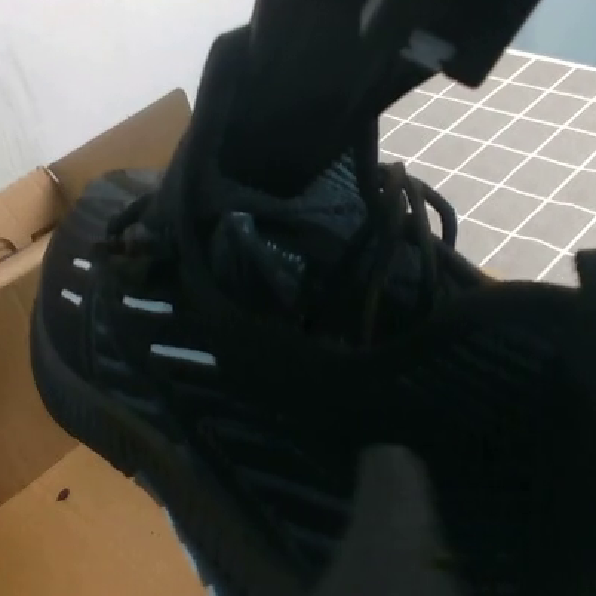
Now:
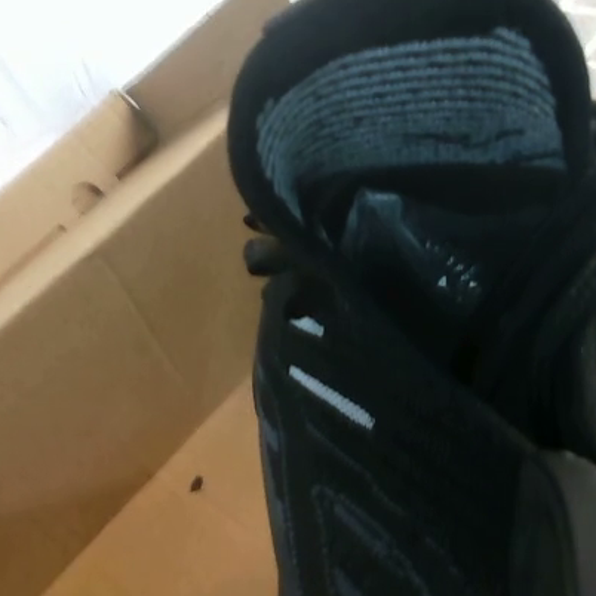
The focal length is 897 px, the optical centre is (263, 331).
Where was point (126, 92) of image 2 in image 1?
[51, 169]
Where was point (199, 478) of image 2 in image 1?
[66, 490]
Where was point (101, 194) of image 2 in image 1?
[16, 250]
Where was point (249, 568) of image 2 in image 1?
[99, 564]
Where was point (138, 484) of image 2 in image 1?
[14, 489]
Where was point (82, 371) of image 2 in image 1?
out of view
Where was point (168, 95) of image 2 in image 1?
[86, 176]
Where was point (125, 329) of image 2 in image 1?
[23, 354]
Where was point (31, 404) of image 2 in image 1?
out of view
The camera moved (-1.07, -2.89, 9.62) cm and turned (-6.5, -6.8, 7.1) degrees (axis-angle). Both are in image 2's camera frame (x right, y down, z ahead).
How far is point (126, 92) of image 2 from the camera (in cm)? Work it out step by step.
Same point in image 1: (51, 169)
Lens distortion: small
Without the rotation = (51, 169) rotated by (6.5, 6.8, -7.1) degrees = (132, 88)
Disparity in x = 132 - 126 = 6 px, too small to triangulate
Depth ≈ 56.6 cm
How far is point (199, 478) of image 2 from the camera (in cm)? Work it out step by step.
Same point in image 1: (66, 490)
Lens distortion: small
Without the rotation = (66, 490) rotated by (6.5, 6.8, -7.1) degrees = (191, 401)
Disparity in y = 401 - 478 = -77 px
Pixels from centre = 401 - 331 = 70 px
Depth = (focal length · move down - pixels from centre · move ahead) / disparity = (897 · (-2.89) - 70 · 9.62) / (-77) = (-2592.33 - 673.4) / (-77) = -3265.73 / (-77) = 42.4 cm
